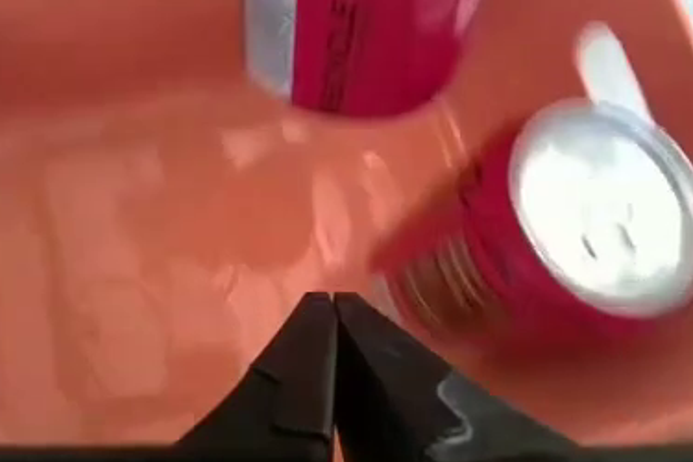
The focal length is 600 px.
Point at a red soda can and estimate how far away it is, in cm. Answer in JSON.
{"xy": [560, 254], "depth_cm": 15.3}
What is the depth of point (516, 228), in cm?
15.6
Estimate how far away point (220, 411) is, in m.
0.065
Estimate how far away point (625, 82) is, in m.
0.210
